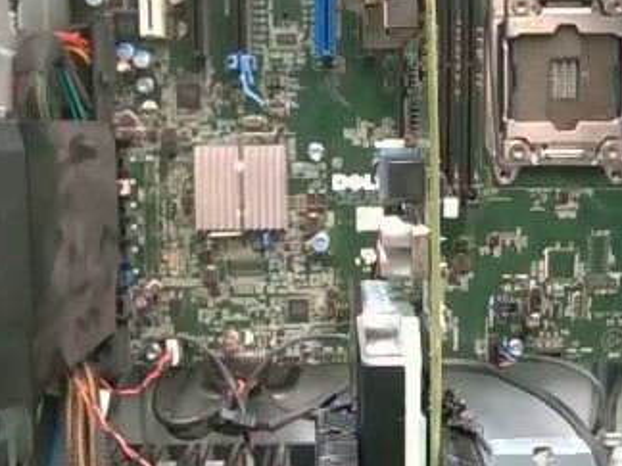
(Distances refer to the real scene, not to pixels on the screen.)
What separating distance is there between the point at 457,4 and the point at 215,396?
0.750 feet

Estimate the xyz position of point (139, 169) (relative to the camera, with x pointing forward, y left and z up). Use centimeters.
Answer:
(37.4, 8.3, 3.1)

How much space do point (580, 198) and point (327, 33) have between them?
0.488 ft

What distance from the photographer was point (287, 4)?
0.360 m

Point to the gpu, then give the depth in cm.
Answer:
(386,365), 12.6 cm

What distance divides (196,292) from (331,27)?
0.478 feet

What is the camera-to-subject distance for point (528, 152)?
36.1 cm

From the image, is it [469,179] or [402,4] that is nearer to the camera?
[402,4]

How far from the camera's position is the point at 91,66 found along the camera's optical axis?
1.130 feet

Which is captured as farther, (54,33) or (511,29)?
(511,29)

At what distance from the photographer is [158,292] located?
0.382 meters

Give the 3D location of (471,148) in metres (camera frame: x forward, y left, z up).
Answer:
(0.364, -0.078, 0.041)

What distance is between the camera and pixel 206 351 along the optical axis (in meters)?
0.382

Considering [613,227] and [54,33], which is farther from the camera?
[613,227]

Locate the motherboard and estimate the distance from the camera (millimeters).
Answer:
[263,98], 367 millimeters

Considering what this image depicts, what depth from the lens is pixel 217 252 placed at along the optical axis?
37.9 cm

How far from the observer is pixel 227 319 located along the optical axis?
1.261 ft

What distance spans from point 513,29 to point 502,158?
6.2cm

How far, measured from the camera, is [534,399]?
38.8 cm
